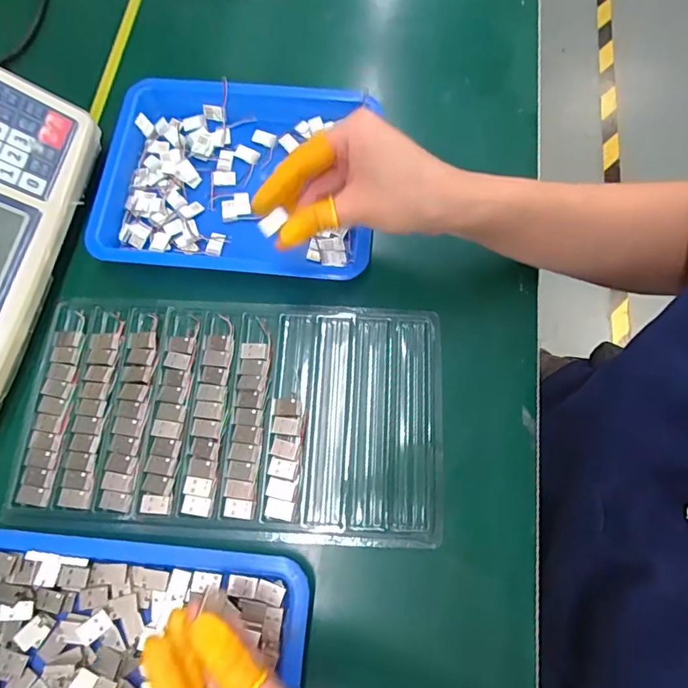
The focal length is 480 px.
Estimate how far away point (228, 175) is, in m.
0.375
